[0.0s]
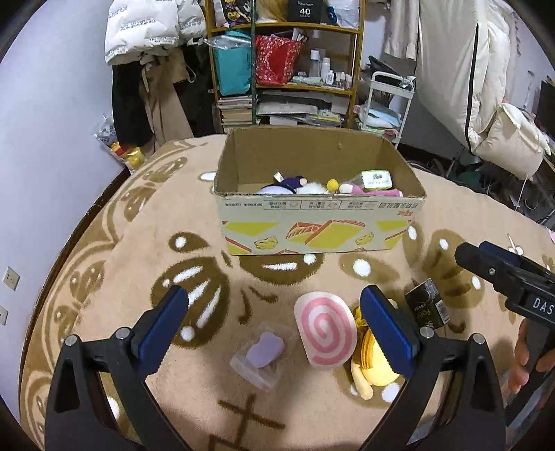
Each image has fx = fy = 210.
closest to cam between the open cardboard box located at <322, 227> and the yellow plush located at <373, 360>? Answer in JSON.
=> {"value": "yellow plush"}
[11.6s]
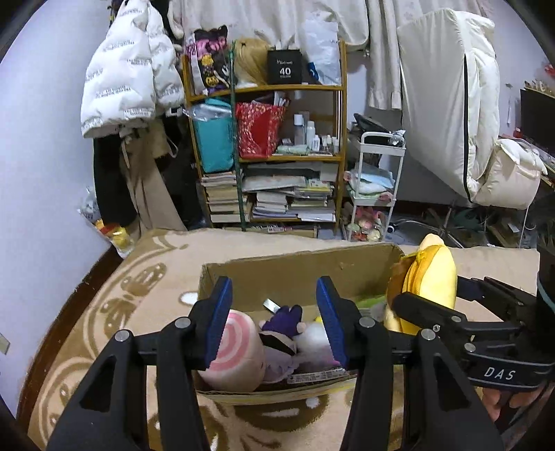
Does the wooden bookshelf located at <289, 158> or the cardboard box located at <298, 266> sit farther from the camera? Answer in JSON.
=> {"value": "wooden bookshelf"}
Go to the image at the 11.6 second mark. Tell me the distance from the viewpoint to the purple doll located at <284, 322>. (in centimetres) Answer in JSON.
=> {"value_cm": 23.4}
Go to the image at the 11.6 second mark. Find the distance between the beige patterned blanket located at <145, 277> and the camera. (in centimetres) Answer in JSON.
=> {"value_cm": 37.1}
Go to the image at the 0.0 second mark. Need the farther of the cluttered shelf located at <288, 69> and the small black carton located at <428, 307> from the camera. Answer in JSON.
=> {"value": "cluttered shelf"}
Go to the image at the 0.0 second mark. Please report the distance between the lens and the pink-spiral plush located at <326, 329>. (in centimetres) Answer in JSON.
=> {"value_cm": 17.8}
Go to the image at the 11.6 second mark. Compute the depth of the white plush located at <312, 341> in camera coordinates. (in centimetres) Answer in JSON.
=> {"value_cm": 20.6}
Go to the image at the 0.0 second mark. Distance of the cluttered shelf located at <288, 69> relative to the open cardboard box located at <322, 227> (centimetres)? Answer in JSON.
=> {"value_cm": 91.1}
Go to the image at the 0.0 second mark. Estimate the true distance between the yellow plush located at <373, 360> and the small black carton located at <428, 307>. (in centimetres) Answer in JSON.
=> {"value_cm": 10.7}
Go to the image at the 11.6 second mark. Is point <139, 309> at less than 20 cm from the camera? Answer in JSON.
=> {"value": false}
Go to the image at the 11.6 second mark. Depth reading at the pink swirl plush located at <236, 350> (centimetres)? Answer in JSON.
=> {"value_cm": 15.1}
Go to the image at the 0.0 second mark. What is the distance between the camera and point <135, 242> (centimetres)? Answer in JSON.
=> {"value_cm": 28.7}
